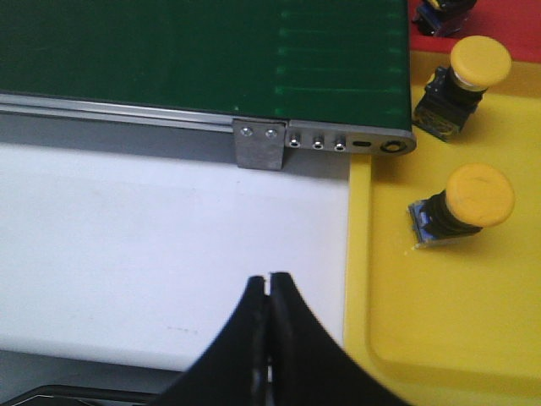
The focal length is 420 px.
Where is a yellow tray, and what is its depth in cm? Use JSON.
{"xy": [442, 325], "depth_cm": 28.3}
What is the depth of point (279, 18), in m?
0.281
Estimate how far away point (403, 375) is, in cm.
25.6
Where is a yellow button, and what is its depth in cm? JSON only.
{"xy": [479, 194], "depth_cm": 23.7}
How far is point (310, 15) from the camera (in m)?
0.283
